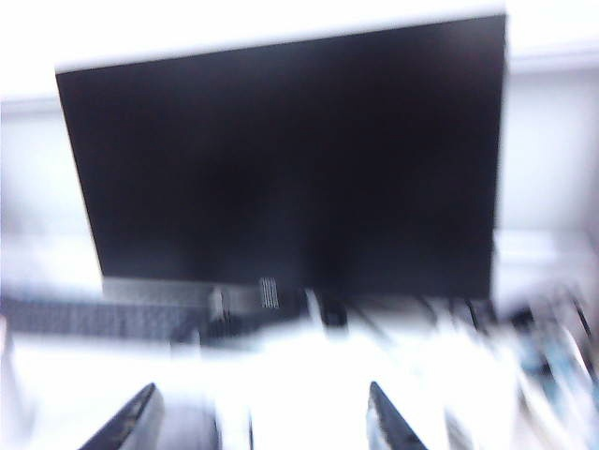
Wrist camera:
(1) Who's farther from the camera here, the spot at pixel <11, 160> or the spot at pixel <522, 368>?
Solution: The spot at pixel <11, 160>.
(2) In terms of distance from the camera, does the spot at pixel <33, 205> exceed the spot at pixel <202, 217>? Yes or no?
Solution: Yes.
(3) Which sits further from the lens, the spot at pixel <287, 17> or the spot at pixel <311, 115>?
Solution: The spot at pixel <287, 17>.
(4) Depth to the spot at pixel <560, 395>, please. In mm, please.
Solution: 501 mm.
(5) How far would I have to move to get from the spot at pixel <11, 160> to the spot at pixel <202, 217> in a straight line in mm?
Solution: 543 mm.
